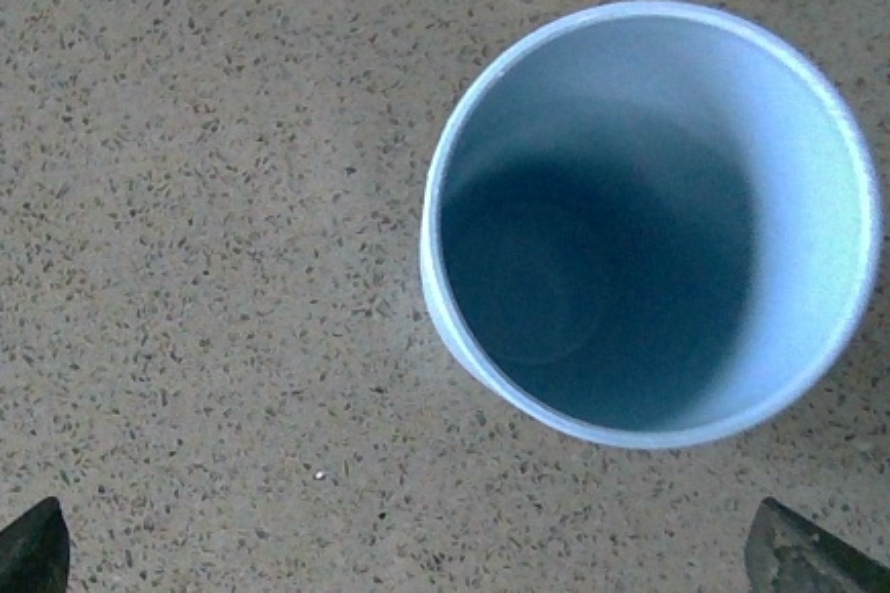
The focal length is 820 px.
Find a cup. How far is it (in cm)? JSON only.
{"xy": [651, 212], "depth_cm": 21.1}
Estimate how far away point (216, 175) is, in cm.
25.0
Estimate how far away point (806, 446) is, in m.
0.241
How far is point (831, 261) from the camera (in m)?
0.146
